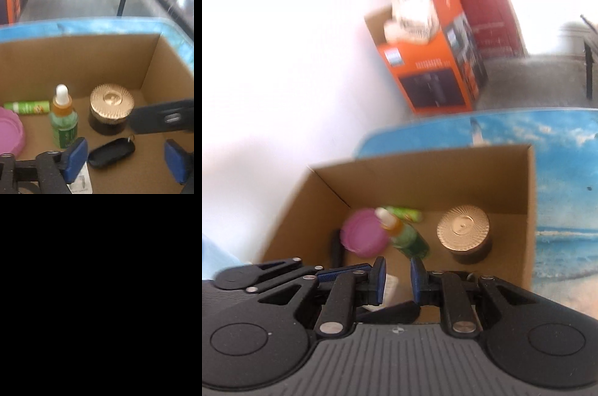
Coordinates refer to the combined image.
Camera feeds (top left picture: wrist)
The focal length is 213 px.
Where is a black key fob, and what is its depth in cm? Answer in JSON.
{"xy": [111, 152], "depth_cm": 24.5}
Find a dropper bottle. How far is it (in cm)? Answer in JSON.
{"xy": [63, 121], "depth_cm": 20.7}
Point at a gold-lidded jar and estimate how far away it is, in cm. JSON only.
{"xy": [111, 109], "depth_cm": 24.8}
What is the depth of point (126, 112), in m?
0.250
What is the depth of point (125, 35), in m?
0.248
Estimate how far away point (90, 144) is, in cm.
25.7
